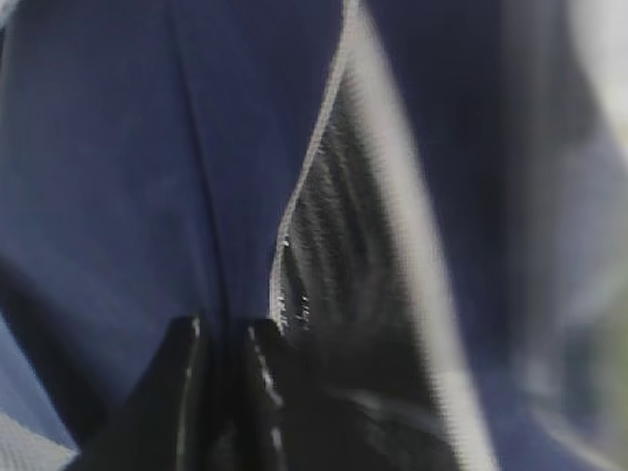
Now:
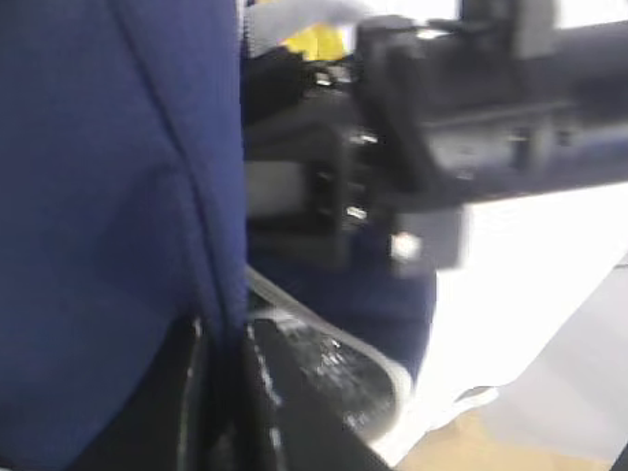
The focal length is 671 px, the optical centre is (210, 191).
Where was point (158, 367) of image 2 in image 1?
on the gripper
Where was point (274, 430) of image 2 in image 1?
on the gripper
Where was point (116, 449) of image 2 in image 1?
on the gripper
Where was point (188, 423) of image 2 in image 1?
on the gripper
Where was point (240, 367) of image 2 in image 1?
on the gripper
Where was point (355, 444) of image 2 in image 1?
on the gripper
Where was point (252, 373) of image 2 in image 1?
on the gripper
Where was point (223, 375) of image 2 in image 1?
on the gripper
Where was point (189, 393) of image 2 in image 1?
on the gripper
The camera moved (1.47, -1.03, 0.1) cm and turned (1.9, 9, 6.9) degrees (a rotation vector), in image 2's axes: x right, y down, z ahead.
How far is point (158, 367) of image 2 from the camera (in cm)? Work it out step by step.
In image 1: it moves with the camera, so can't triangulate
Estimated depth ≈ 9.8 cm
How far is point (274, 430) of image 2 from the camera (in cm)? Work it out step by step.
In image 1: it moves with the camera, so can't triangulate
Estimated depth ≈ 8.1 cm
